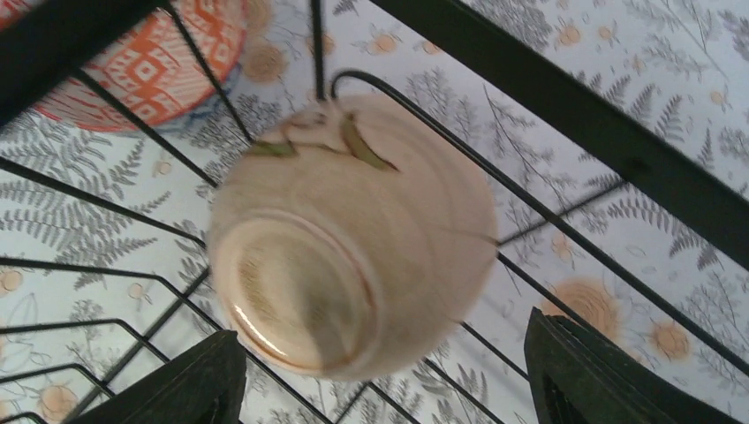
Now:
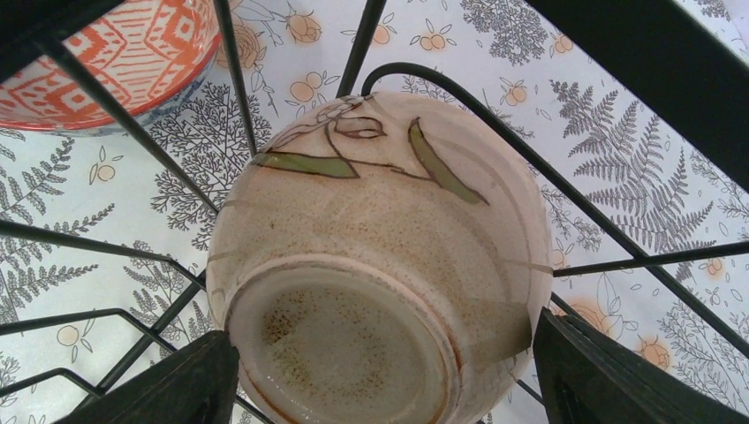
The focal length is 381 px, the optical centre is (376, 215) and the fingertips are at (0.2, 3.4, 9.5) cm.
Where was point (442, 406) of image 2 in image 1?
[360, 334]
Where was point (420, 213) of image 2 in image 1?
[339, 178]
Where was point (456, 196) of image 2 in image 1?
[369, 165]
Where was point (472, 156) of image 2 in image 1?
[395, 135]
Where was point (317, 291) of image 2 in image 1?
[270, 239]
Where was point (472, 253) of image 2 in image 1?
[377, 206]
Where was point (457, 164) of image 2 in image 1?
[377, 142]
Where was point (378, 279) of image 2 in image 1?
[303, 225]
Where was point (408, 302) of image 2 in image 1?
[323, 242]
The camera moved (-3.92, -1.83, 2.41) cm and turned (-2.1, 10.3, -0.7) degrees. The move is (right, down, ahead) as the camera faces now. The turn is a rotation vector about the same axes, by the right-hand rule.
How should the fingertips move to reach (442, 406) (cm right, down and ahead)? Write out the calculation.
Same point in image 1: (360, 334)
Lens distortion: small
Corrected for the turn = (360, 334) rotated by (2.1, -10.3, 0.7) degrees = (289, 321)
Parallax in x = 289 − 442 = -153 px
Pixels from centre = 289 − 376 = -87 px
Depth = (focal length × move right − pixels from centre × move ahead) / parallax = (381 × (-3.92) − (-87) × 2.41) / (-153) = (-1493.52 − (-209.67)) / (-153) = -1283.85 / (-153) = 8.4 cm
Right of the camera = (x − centre x) × depth / focal length = (442 − 376) × 8.4 / 381 = 1.5 cm
Down from the camera = (y − centre y) × depth / focal length = (406 − 215) × 8.4 / 381 = 4.2 cm
Offset = (right, down, depth) − fingertips = (1.5, 4.2, 8.4) − (0.2, 3.4, 9.5) = (1.3, 0.8, -1.1) cm
Between the fingers? yes
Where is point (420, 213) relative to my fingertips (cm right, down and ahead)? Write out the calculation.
Same point in image 1: (339, 178)
Lens distortion: small
Corrected for the turn = (339, 178) rotated by (2.1, -10.3, 0.7) degrees = (268, 161)
Parallax in x = 268 − 420 = -152 px
Pixels from centre = 268 − 376 = -108 px
Depth = (focal length × move right − pixels from centre × move ahead) / parallax = (381 × (-3.92) − (-108) × 2.41) / (-152) = (-1493.52 − (-260.28)) / (-152) = -1233.24 / (-152) = 8.1 cm
Right of the camera = (x − centre x) × depth / focal length = (420 − 376) × 8.1 / 381 = 0.9 cm
Down from the camera = (y − centre y) × depth / focal length = (213 − 215) × 8.1 / 381 = 0.0 cm
Offset = (right, down, depth) − fingertips = (0.9, 0.0, 8.1) − (0.2, 3.4, 9.5) = (0.7, -3.4, -1.4) cm
Between the fingers? no
